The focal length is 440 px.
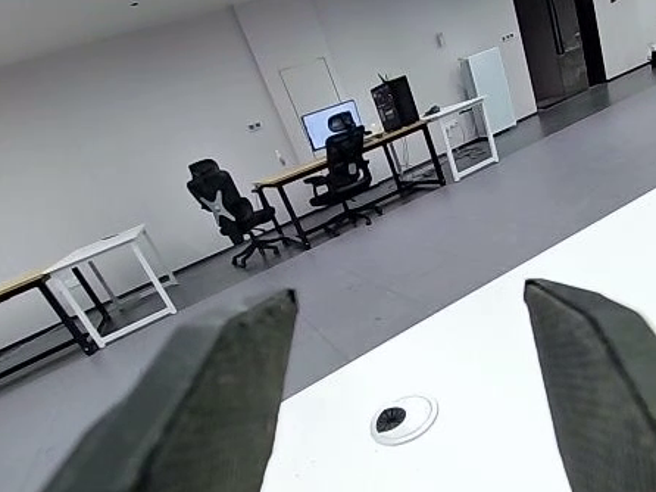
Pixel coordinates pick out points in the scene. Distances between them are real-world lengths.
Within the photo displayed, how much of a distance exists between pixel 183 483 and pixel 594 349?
62mm

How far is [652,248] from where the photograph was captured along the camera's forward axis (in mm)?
479

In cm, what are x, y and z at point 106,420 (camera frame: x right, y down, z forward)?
(-2.9, 2.3, 6.0)

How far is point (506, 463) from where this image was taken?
0.930ft

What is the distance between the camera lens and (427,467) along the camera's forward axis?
0.305 m

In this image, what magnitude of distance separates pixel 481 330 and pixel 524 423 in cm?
14.4

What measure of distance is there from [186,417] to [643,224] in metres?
0.641

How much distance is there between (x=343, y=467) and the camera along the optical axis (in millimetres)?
337

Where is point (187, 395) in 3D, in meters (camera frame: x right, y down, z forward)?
(-0.019, 0.020, 0.061)

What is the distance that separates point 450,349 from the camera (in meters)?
0.434

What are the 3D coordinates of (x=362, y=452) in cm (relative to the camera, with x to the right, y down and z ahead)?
(2.7, 16.5, 34.3)

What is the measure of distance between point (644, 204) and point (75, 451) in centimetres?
72.8

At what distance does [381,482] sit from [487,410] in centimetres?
10.1

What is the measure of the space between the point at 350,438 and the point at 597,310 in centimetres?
33.4

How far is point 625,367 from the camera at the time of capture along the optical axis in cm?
5.7

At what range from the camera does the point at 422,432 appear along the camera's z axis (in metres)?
0.339

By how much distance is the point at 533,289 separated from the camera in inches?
3.41

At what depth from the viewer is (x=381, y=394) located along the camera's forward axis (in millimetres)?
406
